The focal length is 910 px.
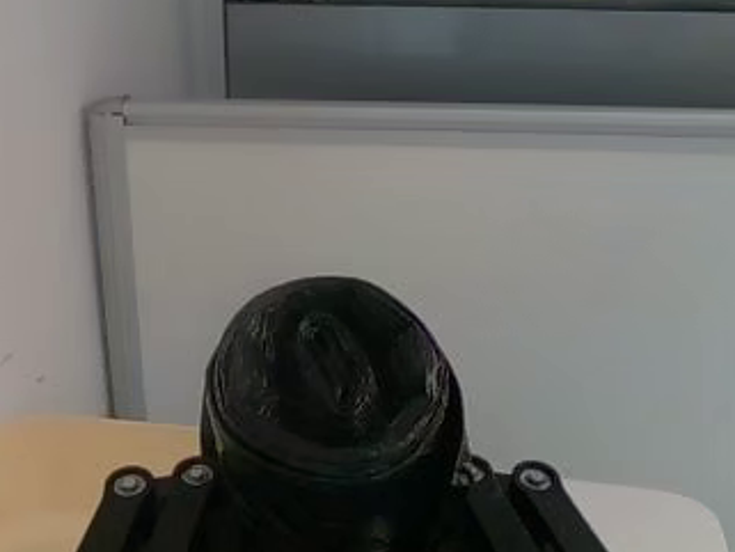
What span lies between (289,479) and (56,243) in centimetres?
62.4

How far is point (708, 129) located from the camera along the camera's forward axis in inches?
28.03

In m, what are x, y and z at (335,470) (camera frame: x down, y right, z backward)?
(0.031, -0.005, -0.144)

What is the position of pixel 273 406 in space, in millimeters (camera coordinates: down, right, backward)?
(22, -16, -149)

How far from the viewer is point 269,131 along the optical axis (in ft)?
2.41

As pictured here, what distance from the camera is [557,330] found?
78.6 centimetres

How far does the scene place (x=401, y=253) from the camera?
2.537 ft

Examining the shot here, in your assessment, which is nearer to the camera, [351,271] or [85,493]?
[85,493]

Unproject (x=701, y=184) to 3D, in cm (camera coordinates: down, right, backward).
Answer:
(-7.2, 26.4, -73.0)

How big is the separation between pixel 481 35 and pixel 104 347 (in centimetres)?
50.3

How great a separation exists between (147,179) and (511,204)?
30.5cm

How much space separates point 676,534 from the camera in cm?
55.6

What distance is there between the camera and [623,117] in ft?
2.34

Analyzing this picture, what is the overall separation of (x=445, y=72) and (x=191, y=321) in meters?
0.39

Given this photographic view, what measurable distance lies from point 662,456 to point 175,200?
0.49 metres

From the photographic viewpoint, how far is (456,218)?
757 millimetres

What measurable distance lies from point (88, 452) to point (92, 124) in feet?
1.02

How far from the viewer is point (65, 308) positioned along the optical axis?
752 millimetres

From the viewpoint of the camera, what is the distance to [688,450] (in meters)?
0.81

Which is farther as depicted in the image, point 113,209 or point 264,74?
point 264,74

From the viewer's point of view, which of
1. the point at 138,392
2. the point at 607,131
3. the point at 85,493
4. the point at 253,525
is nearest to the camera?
the point at 253,525

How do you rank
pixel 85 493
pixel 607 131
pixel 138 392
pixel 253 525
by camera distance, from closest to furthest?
1. pixel 253 525
2. pixel 85 493
3. pixel 607 131
4. pixel 138 392

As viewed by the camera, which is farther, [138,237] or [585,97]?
[585,97]
